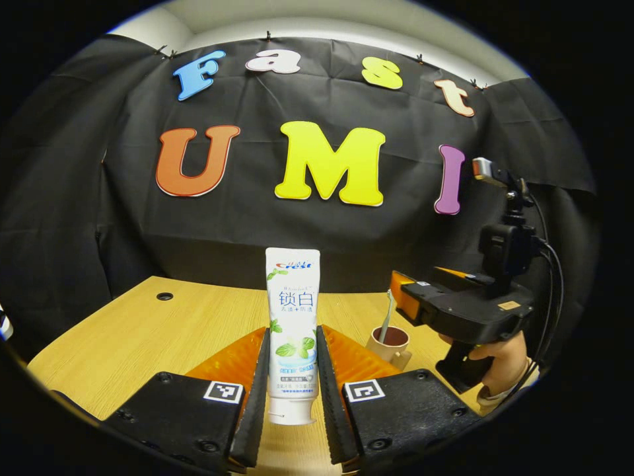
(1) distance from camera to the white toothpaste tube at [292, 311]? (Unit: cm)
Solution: 12.0
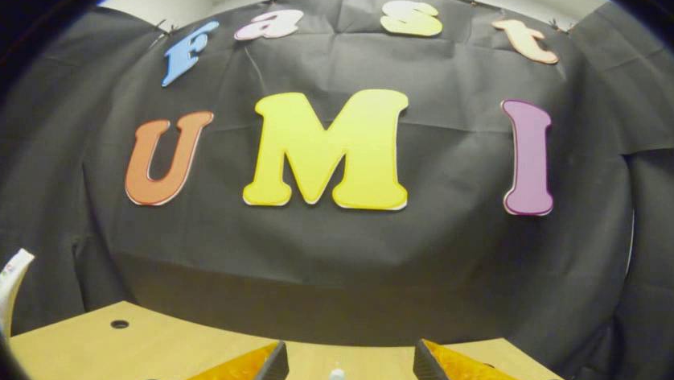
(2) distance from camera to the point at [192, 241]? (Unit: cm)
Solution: 53.1
